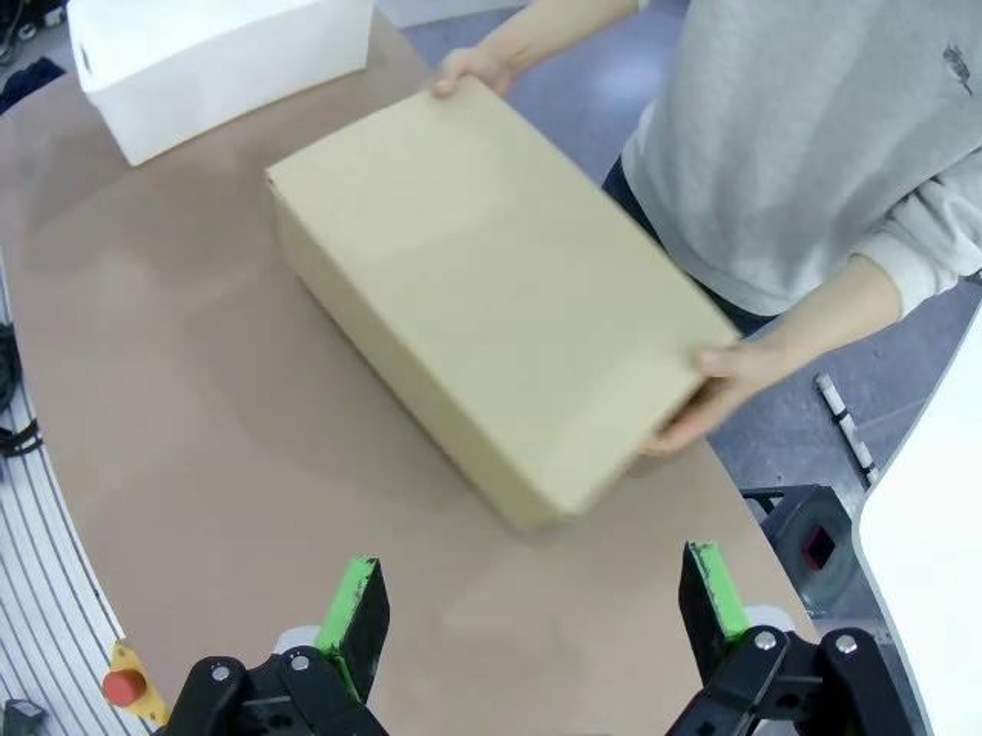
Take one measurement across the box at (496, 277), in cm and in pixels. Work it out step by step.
Physical span ≈ 24.0 cm
Edges: (384, 379), (596, 188)
Span in the image = √((596 - 384)² + (379 - 188)²) = 285 px
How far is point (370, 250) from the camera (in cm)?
40.3
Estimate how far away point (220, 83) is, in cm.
49.2
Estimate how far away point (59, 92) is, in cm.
57.5
